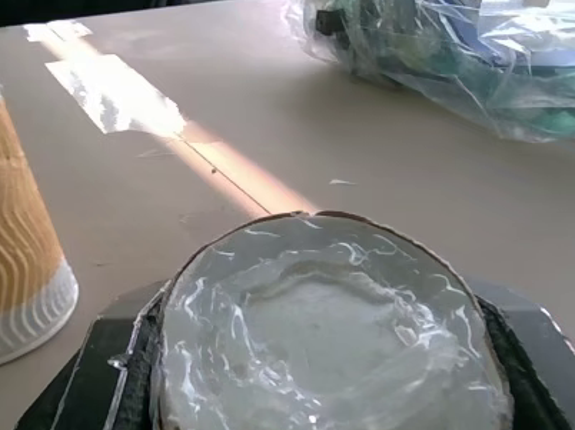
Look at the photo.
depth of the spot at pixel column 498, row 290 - 83 mm
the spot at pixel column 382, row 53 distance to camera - 390 mm
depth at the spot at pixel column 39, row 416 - 61 mm
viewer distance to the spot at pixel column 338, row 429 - 64 mm
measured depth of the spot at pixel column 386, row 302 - 79 mm
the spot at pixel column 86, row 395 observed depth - 62 mm
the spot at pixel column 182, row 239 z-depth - 243 mm
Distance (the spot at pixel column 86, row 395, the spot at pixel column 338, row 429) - 29 mm
